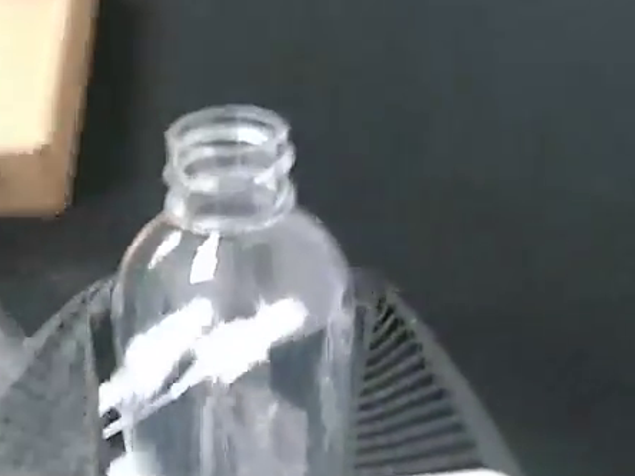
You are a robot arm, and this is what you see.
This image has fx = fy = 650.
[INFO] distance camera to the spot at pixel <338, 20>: 340 millimeters
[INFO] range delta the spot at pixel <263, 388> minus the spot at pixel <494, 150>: -208 millimeters
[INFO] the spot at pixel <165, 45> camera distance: 321 millimeters
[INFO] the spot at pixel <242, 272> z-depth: 107 millimeters
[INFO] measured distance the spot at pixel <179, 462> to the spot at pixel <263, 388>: 21 millimeters
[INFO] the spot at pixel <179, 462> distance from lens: 113 millimeters
